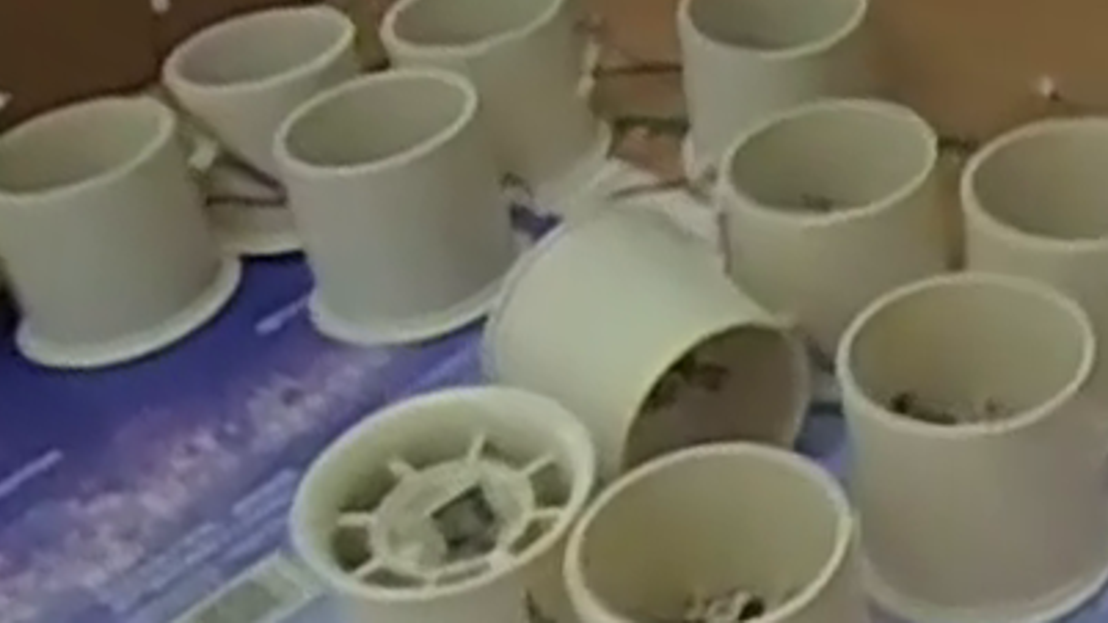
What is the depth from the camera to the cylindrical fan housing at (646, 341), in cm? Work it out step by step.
Edge pixels: (548, 231), (790, 447)
Real size parallel to the image plane ≈ 7.1 cm
Size in the image = √((790 − 548)² + (447 − 231)²) = 324 px
Focal length ≈ 1920 px
Depth = focal length × real size / size in the image = 1920 × 7.1 / 324 = 42.1 cm
